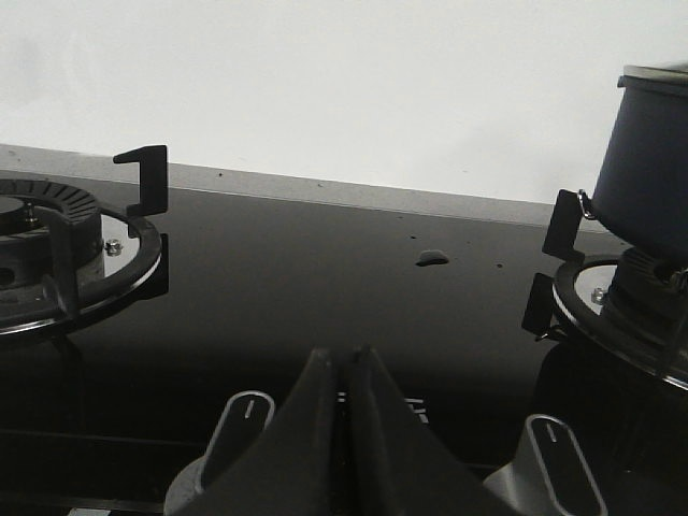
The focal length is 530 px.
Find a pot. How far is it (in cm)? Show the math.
Position in the image: (649, 160)
Opposite edges: (639, 67), (639, 246)
Apparent size = 246 - 67 = 179 px
True size ≈ 9.7 cm
Distance from the camera = focal length * true size / apparent size = 530 * 9.7 / 179 = 28.7 cm
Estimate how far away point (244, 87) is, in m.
0.530
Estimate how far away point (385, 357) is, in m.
0.280
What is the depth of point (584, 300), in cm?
34.4
